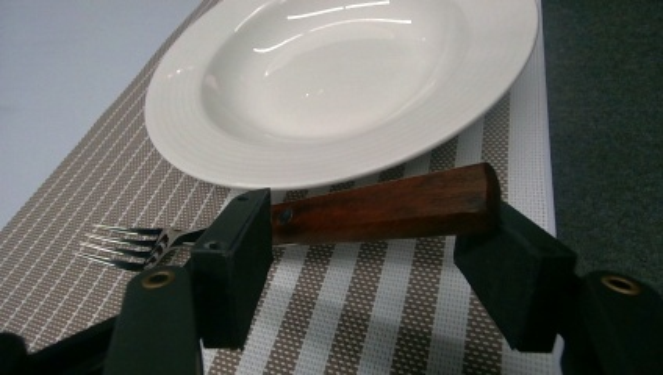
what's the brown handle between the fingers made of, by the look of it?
wood
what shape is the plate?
round
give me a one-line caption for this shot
A black gripper around a brown handle, with fork tines to the left and a white plate on a striped mat behind.
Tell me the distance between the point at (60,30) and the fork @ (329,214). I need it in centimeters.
49.0 cm.
